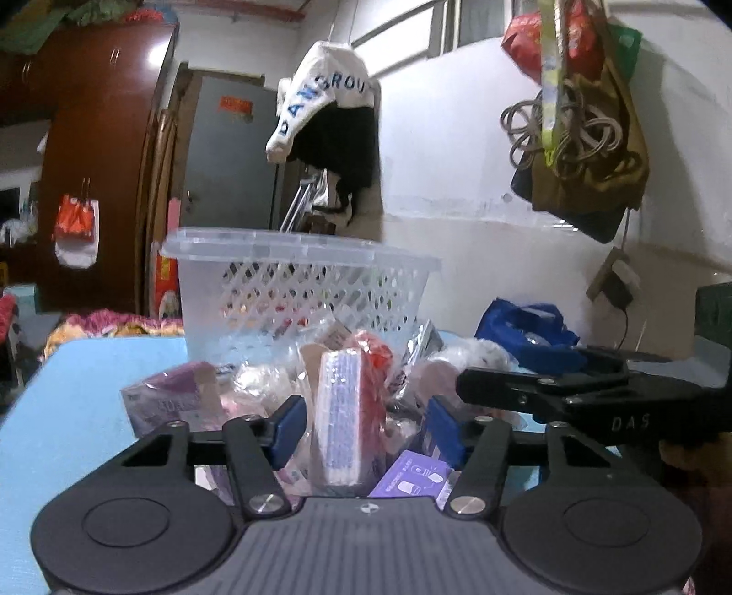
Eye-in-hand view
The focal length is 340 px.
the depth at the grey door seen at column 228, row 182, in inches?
About 94.3 inches.

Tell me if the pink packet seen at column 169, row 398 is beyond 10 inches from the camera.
Nope.

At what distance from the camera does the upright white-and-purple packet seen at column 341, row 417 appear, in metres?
About 0.161 metres.

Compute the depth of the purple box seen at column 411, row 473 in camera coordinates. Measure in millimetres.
About 157 millimetres.

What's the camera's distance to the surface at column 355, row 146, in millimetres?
About 1315 millimetres.

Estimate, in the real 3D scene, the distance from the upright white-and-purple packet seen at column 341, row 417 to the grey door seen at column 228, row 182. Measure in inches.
About 108.1 inches.

